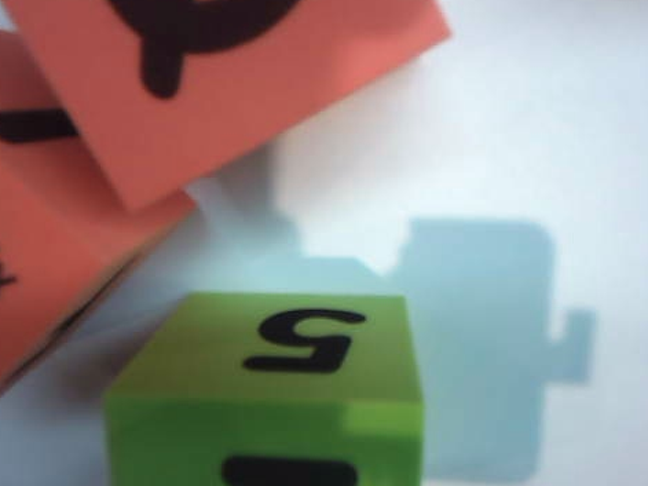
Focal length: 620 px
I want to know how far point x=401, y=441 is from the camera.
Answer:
9.3 centimeters.
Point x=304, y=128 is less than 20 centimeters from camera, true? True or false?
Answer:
True.
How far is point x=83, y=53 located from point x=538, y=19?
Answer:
8.7 centimeters.
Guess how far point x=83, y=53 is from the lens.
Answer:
8.4 centimeters.
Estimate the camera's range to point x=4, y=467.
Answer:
15.8 centimeters.
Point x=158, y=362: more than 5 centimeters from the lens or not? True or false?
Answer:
True.
